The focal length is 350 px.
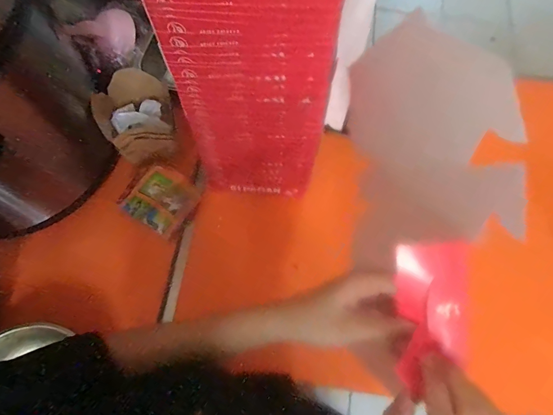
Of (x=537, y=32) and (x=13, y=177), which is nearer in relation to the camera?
(x=13, y=177)

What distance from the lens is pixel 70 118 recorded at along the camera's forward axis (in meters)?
0.557

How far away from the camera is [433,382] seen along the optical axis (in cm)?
24.6

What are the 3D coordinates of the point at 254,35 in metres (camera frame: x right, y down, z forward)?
(-0.021, -0.166, 0.341)

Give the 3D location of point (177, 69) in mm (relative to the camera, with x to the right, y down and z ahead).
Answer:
(-107, -150, 385)

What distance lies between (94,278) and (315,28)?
55.0 centimetres

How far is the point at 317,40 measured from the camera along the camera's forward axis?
345mm

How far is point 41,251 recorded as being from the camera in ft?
2.009

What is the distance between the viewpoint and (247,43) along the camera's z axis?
1.150 feet

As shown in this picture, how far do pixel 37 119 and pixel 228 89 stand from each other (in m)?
0.296

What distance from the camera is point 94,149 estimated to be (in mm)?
625

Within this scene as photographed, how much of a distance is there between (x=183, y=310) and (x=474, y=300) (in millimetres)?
649

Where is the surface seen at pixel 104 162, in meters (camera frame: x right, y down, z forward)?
(-0.315, -0.083, 0.650)

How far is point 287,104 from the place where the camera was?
16.69 inches

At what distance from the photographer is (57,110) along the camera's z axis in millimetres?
530

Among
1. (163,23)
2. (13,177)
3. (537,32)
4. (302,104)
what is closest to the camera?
(163,23)

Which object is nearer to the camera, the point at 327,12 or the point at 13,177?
the point at 327,12

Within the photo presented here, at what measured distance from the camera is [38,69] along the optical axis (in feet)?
1.605

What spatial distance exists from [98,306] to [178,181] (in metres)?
0.260

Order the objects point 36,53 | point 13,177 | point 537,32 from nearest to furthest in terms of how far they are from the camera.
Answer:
point 36,53 → point 13,177 → point 537,32

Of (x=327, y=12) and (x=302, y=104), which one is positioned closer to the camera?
(x=327, y=12)

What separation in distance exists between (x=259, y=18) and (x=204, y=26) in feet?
0.176

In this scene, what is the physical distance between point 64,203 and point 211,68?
0.420m
